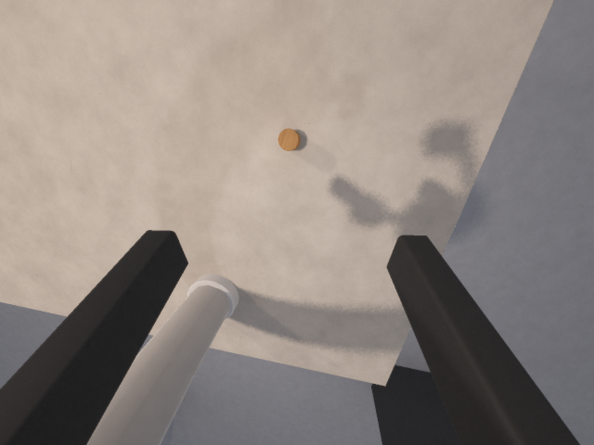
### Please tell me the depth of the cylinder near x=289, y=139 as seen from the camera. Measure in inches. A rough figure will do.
The camera is 11 inches from the cylinder near x=289, y=139.

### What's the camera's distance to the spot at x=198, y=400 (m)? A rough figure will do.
About 2.06 metres.

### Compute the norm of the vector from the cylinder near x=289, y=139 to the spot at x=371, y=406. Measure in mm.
Just about 2335 millimetres.

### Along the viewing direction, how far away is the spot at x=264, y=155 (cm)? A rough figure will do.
I'd estimate 30 centimetres.

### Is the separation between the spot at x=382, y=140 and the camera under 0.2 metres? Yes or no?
no

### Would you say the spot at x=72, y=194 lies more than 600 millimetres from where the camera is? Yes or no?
no

